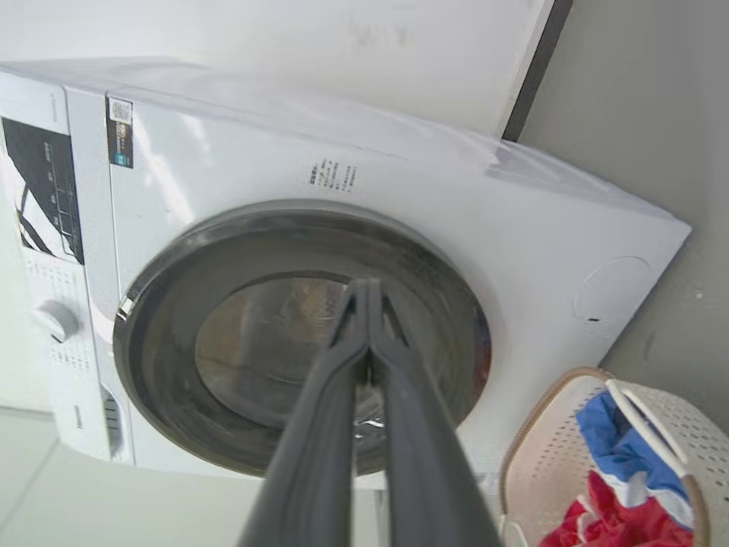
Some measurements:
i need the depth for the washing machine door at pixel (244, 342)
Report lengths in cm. approximately 53.9 cm
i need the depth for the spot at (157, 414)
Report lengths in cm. approximately 53.0 cm
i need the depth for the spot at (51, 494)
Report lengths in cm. approximately 93.2 cm
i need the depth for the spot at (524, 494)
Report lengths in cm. approximately 58.3 cm
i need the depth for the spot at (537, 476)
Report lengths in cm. approximately 59.0 cm
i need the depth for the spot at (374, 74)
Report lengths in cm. approximately 90.3 cm
